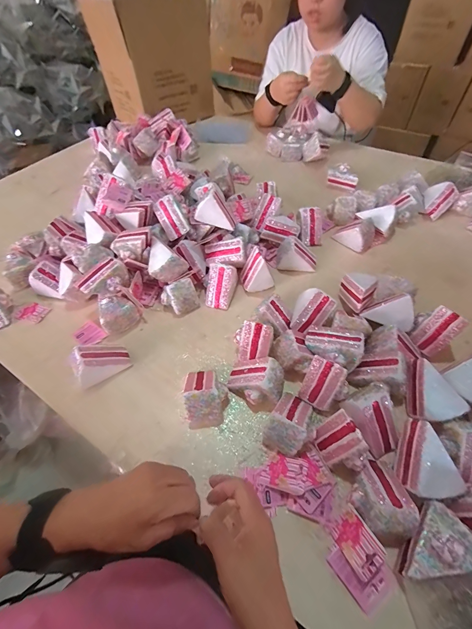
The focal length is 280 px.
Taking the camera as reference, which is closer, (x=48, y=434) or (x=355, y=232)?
(x=355, y=232)

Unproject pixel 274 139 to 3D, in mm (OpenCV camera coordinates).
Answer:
(136, -623, 985)

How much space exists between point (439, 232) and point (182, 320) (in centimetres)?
72.6

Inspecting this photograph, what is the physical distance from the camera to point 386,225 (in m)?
0.690

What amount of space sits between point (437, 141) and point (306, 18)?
66.99 inches

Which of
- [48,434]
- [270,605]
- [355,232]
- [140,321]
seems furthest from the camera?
[48,434]

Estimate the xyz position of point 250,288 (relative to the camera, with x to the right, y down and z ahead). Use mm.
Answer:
(31, -57, 600)

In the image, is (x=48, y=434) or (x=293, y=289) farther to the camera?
(x=48, y=434)

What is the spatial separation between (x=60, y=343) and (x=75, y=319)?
6.0 centimetres

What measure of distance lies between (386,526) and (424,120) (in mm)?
2822

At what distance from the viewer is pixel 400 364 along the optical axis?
42.9 cm

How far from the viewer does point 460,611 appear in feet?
1.041

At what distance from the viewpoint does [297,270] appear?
654 millimetres

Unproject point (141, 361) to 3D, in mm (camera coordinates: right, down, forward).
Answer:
(-181, 90, 528)

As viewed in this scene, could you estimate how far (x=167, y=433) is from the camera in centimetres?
44.5

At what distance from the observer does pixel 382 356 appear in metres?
0.461

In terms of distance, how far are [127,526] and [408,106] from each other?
294.0 centimetres

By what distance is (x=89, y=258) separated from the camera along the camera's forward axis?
574mm

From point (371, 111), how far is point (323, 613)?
1456 mm

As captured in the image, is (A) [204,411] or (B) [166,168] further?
(B) [166,168]

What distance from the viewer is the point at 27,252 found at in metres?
0.647

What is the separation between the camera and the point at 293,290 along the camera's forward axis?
2.036 feet

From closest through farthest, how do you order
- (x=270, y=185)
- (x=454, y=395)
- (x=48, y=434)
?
(x=454, y=395), (x=270, y=185), (x=48, y=434)
